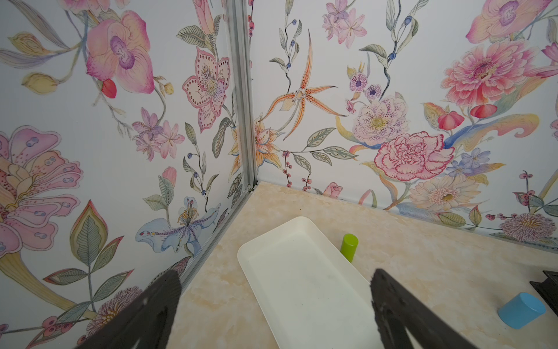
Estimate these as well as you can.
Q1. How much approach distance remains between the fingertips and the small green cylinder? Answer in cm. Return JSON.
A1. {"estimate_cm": 22.9}

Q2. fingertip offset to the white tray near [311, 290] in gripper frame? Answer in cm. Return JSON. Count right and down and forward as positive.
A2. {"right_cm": 6.8, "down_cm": 28.0, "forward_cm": 17.9}

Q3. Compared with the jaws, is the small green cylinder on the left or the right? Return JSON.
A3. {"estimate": "right"}

